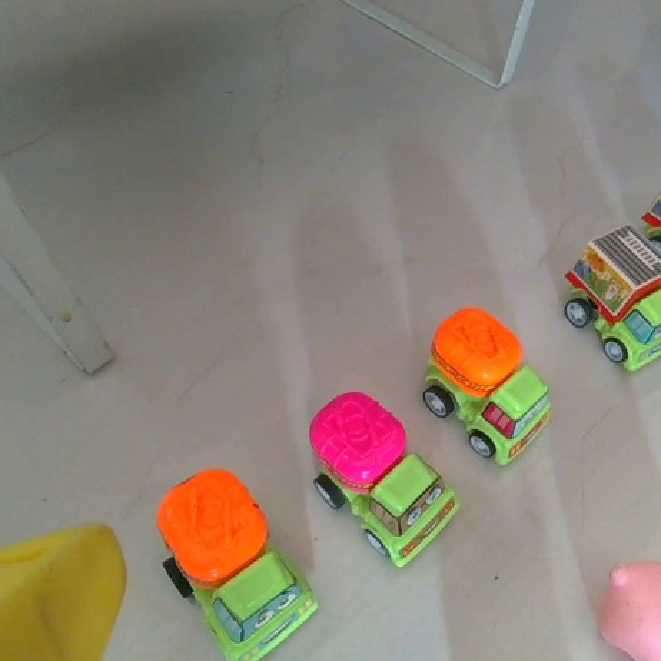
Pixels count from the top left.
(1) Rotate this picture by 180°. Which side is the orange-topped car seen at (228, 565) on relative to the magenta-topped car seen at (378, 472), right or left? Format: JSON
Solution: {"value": "right"}
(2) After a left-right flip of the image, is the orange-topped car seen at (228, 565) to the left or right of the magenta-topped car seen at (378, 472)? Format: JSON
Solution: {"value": "right"}
